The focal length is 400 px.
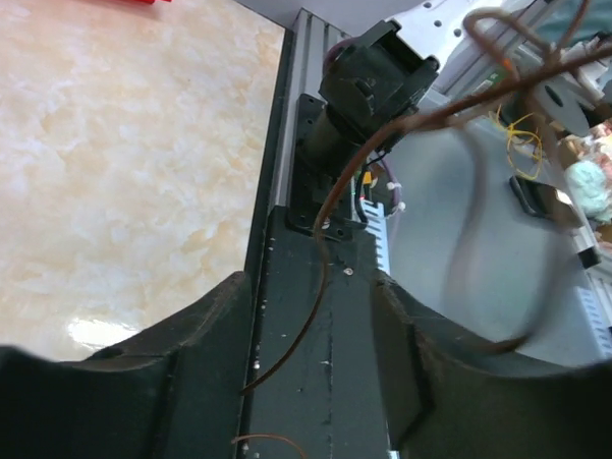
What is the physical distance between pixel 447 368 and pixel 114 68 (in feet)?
1.33

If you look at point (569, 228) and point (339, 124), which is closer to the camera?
point (339, 124)

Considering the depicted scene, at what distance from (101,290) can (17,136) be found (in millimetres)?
135

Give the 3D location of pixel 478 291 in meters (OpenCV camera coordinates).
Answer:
(0.196, 0.071, 0.451)

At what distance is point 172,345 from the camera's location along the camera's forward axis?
80 millimetres

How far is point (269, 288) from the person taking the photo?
325 mm

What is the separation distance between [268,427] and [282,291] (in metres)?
0.10

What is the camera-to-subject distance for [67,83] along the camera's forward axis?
0.33 meters

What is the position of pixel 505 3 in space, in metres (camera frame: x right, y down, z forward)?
(0.182, -0.207, 0.360)

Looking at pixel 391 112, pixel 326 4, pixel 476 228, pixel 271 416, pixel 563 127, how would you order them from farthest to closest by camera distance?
pixel 563 127
pixel 326 4
pixel 476 228
pixel 391 112
pixel 271 416

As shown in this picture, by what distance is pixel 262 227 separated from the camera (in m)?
0.36

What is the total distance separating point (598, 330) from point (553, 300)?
0.09 meters

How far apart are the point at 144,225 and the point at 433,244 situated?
311 millimetres

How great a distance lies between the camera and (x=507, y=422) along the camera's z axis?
4.9 centimetres

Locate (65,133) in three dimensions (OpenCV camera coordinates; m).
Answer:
(-0.189, -0.075, 0.309)

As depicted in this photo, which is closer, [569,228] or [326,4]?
[326,4]

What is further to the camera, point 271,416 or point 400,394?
point 271,416

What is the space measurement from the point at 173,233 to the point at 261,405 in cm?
14.4

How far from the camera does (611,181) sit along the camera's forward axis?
89.10 inches

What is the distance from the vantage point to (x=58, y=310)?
0.24 metres

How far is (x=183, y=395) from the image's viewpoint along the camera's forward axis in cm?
7.1

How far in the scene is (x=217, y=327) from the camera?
0.10m

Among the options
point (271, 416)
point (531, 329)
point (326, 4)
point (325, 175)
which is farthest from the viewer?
point (326, 4)
